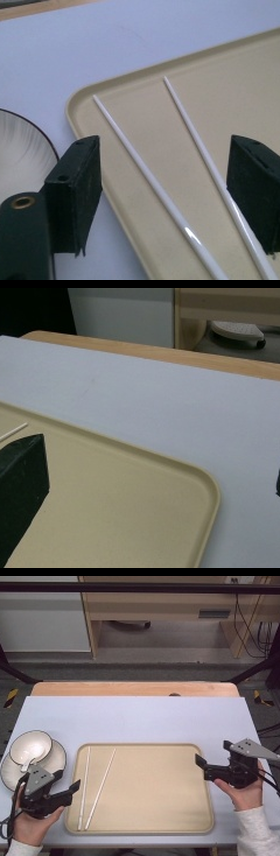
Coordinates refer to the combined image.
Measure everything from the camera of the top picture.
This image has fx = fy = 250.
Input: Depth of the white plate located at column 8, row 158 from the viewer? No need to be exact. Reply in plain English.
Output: The depth is 20 cm.
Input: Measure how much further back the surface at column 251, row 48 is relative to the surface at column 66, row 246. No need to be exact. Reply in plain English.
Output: About 25 cm.
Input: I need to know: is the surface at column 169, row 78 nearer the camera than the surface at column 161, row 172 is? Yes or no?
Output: No
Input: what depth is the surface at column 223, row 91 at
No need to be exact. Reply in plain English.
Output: About 27 cm from the camera.
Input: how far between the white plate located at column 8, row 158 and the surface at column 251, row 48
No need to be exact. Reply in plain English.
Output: Estimated: 31 cm.
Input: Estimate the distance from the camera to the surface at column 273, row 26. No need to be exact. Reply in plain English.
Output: Its depth is about 37 cm.
